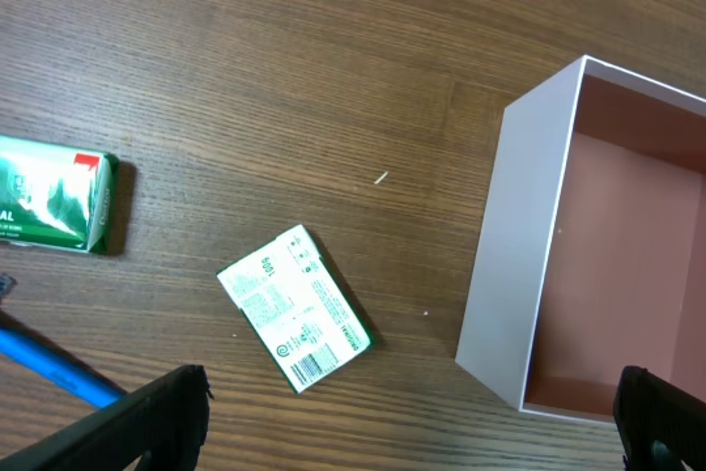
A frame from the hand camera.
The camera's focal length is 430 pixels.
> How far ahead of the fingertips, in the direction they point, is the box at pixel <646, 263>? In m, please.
0.226
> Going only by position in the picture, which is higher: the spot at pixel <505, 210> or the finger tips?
The spot at pixel <505, 210>
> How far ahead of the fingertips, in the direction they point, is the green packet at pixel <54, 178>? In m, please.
0.140
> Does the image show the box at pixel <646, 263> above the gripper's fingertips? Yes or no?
Yes
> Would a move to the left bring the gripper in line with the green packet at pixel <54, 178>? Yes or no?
Yes
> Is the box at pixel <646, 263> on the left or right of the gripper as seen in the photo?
right
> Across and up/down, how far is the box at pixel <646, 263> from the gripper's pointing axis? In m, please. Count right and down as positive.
(0.188, 0.098)
